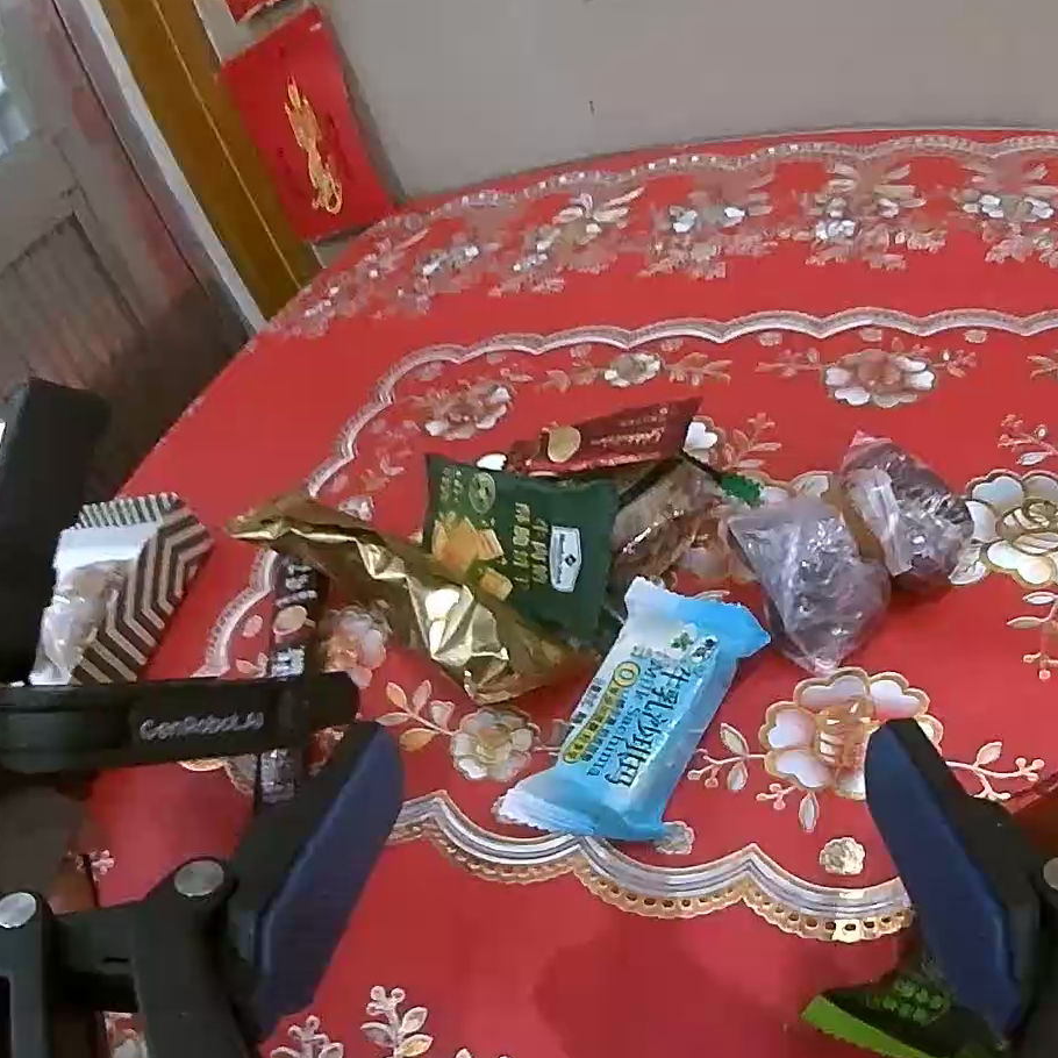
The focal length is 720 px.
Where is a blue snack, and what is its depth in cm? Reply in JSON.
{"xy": [638, 722], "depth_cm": 19.3}
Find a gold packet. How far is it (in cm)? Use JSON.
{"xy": [495, 655], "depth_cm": 22.0}
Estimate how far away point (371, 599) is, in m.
0.264
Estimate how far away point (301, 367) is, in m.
0.467
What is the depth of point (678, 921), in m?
0.172
